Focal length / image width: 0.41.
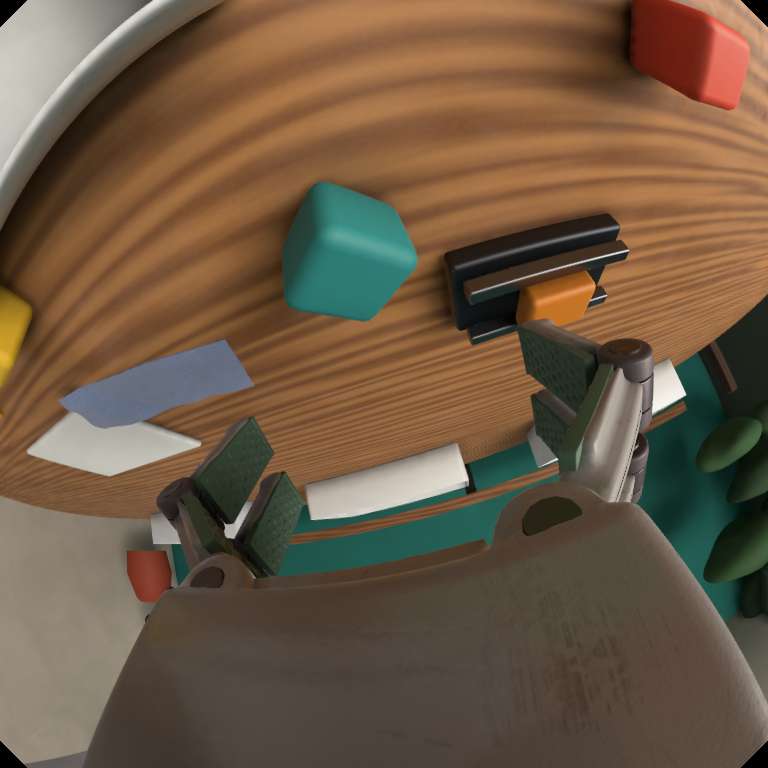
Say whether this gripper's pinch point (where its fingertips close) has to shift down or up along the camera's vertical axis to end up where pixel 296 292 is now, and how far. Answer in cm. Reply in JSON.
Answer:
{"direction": "up", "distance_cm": 5.7}

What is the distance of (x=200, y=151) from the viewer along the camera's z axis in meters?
0.09

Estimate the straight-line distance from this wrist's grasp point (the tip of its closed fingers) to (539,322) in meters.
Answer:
0.07

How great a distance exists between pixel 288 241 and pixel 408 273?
0.06 meters

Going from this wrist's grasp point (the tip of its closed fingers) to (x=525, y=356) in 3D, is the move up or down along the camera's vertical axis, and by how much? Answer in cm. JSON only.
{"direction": "up", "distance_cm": 2.8}

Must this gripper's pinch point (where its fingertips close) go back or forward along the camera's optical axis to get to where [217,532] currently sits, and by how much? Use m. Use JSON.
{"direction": "back", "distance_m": 0.065}

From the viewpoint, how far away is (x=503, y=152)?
12.6cm

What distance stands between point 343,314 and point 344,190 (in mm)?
60

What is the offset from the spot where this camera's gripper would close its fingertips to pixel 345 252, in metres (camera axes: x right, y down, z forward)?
(-0.021, -0.068, -0.015)

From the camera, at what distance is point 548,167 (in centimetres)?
13.5

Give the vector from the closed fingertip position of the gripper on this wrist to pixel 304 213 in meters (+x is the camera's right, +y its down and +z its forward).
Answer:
(-0.041, -0.093, -0.005)

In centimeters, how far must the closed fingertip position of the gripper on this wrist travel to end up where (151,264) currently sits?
16.0

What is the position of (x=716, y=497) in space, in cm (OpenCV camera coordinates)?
(225.1, 76.8, 117.3)

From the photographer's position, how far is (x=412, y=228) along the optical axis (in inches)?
6.58

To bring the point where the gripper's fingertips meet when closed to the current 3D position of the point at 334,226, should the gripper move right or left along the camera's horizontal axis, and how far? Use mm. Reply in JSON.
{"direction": "left", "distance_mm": 24}

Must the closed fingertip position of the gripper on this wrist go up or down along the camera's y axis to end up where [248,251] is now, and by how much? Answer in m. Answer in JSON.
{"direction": "up", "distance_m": 0.091}

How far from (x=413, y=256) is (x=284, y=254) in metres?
0.06

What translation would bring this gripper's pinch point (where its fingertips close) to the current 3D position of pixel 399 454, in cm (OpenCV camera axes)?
(3.0, 14.5, 58.9)

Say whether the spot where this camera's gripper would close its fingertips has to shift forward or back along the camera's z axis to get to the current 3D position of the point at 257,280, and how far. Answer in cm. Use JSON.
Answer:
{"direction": "forward", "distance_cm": 4.6}

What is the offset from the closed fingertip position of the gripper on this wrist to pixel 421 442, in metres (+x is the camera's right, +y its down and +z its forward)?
(0.074, 0.106, 0.531)
